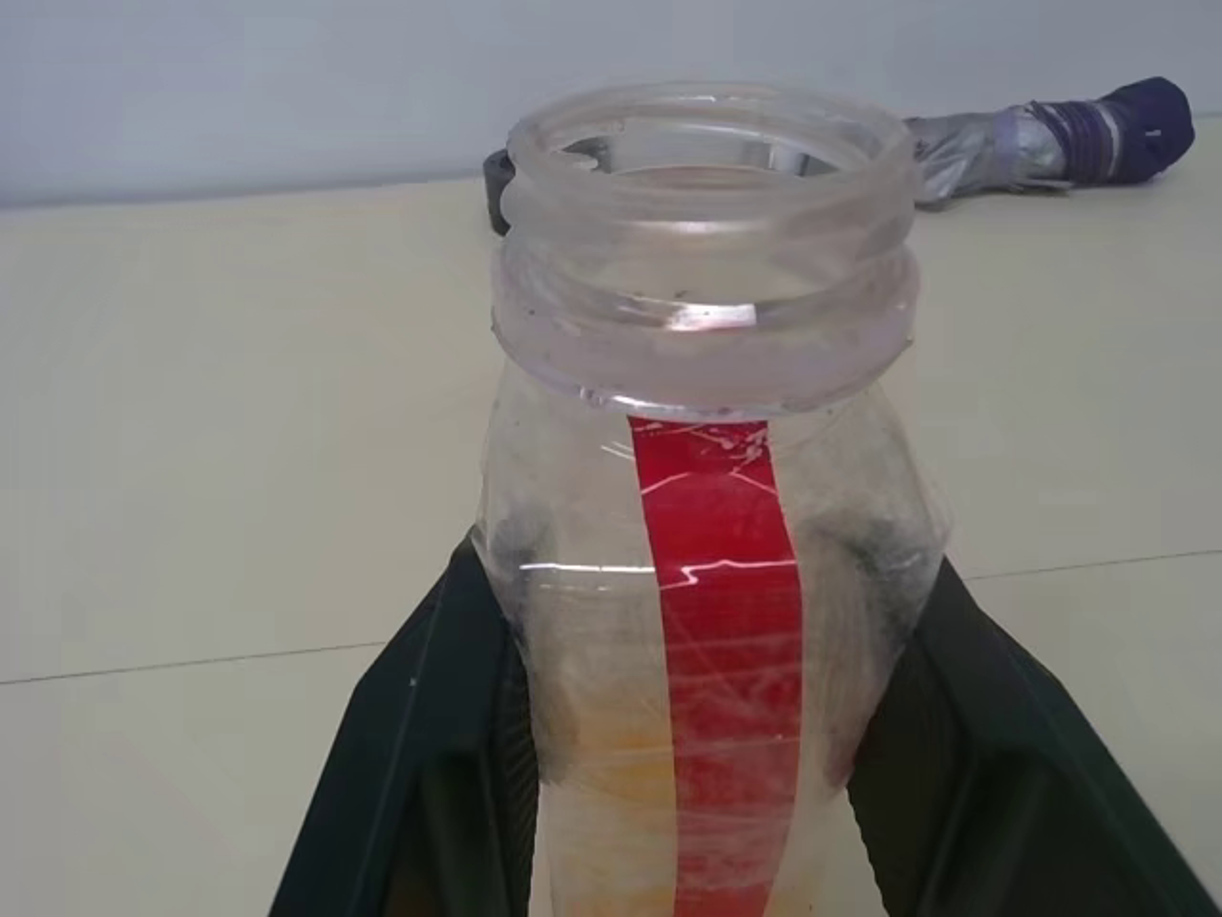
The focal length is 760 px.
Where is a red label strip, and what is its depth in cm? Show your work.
Pixel: (716, 593)
Endpoints: (668, 670), (801, 658)
Span in pixels = √((801 − 668)² + (670 − 658)²) = 134 px
Actual span ≈ 1.1 cm
Distance from the camera = focal length × actual span ÷ span in pixels = 760 × 1.1 ÷ 134 = 6.2 cm
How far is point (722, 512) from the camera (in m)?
0.066
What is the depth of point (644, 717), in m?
0.065
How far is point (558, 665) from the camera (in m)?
0.066
